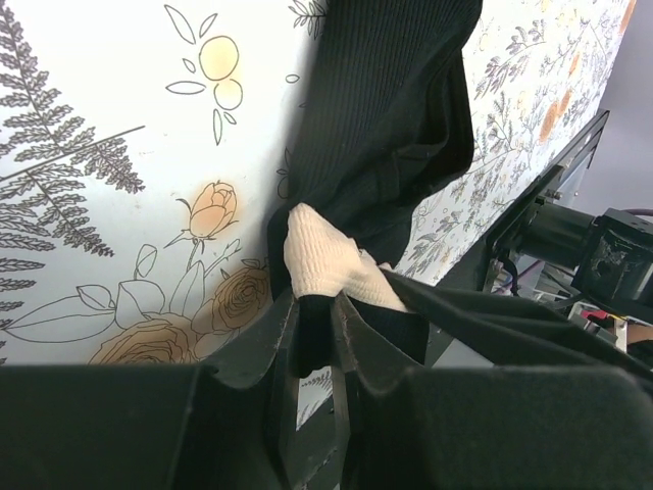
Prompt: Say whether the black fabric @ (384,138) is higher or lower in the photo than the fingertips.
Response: Higher

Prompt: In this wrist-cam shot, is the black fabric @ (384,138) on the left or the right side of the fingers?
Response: Right

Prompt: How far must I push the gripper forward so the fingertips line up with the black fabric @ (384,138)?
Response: 5.0cm

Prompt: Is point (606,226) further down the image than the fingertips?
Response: No

